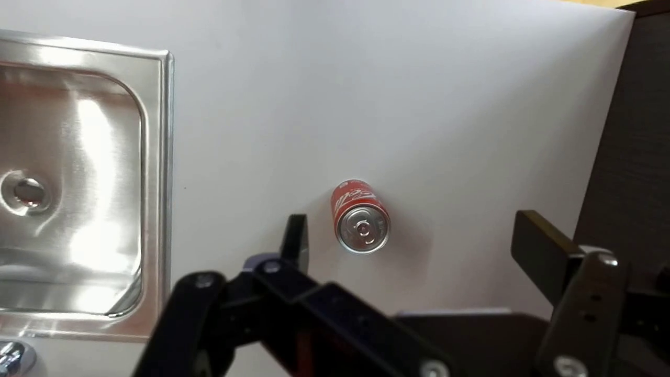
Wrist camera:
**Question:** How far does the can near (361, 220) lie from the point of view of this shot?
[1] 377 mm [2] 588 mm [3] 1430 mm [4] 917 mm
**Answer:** 1

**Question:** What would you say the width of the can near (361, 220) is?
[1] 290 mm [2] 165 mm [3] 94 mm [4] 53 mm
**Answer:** 4

